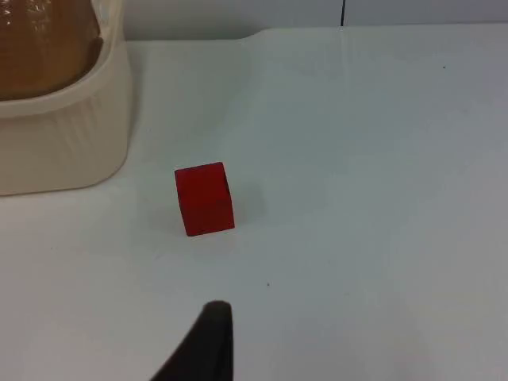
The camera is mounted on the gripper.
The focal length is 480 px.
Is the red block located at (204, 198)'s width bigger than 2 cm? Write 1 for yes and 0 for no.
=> 1
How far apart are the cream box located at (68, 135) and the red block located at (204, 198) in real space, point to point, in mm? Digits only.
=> 149
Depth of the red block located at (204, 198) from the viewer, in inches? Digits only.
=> 17.7
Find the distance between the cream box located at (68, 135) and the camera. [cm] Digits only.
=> 47.4
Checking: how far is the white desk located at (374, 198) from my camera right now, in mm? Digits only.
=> 505
